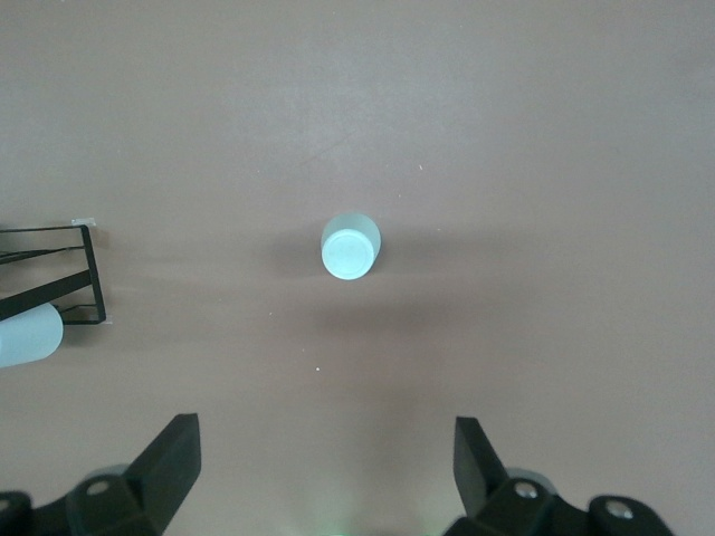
From this vantage point, how far off is the spot at pixel (169, 19)? approximately 49.2 cm
camera to the spot at pixel (105, 508) distance pls approximately 9.9 cm
Distance between the spot at pixel (148, 312) and the spot at pixel (600, 242) please approximately 59.6 cm
